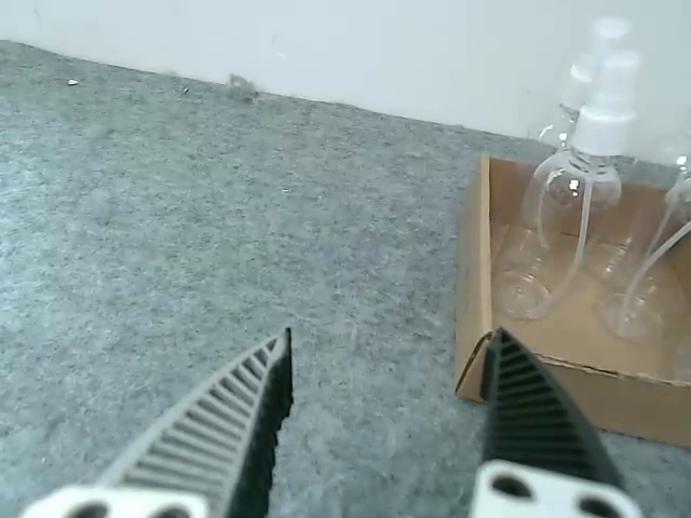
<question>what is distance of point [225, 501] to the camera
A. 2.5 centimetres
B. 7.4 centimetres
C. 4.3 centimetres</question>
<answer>B</answer>
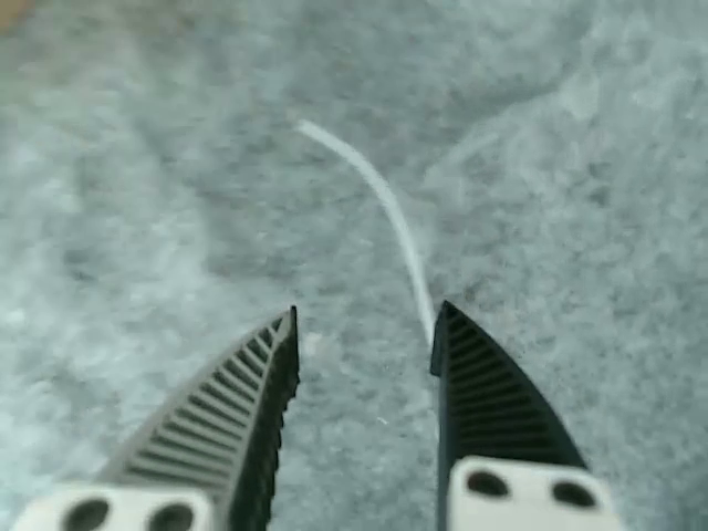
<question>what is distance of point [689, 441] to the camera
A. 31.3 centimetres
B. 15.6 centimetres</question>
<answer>B</answer>
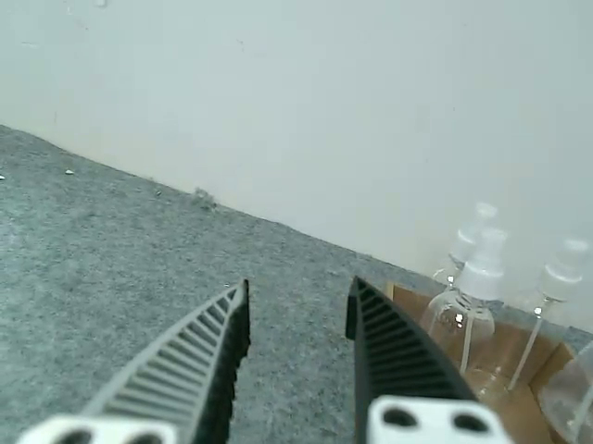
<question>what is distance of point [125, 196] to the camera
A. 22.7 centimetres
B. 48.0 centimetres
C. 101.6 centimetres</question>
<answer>B</answer>
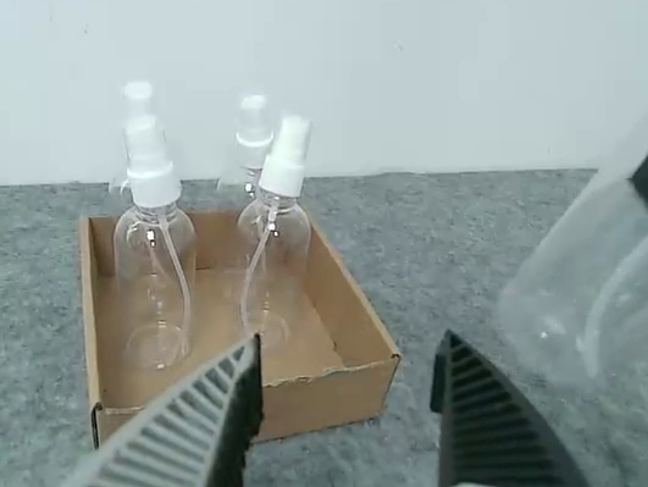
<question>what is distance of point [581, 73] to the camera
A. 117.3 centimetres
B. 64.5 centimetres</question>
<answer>B</answer>
